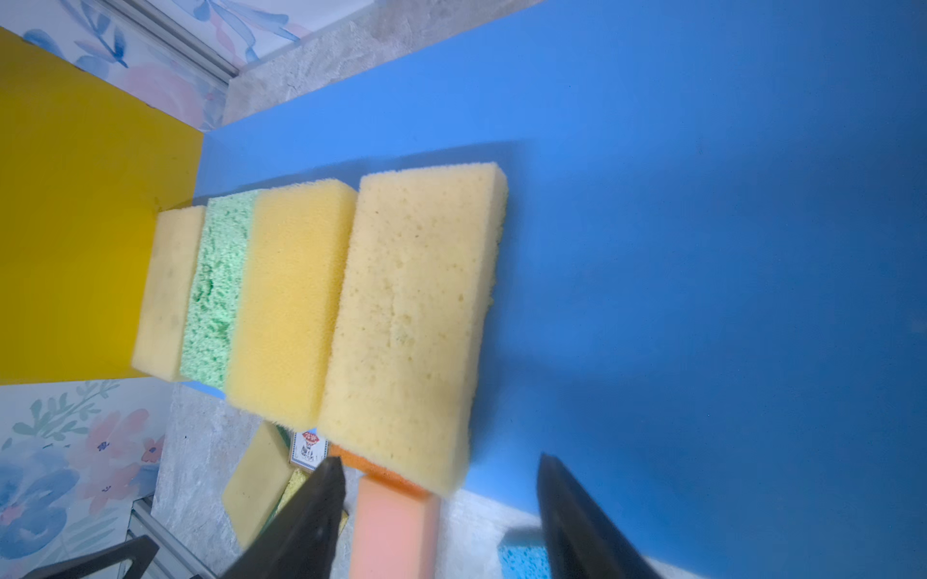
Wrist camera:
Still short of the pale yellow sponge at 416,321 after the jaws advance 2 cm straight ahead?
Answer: yes
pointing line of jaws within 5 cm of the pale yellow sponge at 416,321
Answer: yes
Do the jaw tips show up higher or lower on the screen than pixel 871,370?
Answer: lower
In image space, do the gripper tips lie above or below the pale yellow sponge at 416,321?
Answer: below
